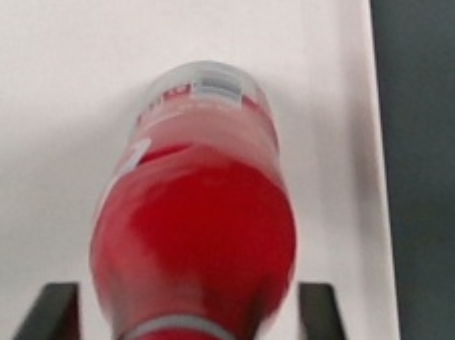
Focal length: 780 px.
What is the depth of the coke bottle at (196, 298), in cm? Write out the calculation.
Real size: about 3.9 cm
Edges: (93, 279), (275, 314)
Size in the image = sqrt((275 - 93)^2 + (314 - 279)^2) = 185 px
Depth = focal length * real size / size in the image = 780 * 3.9 / 185 = 16.4 cm
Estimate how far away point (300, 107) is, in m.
0.299
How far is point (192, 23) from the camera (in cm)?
29.2
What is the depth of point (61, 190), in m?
0.303
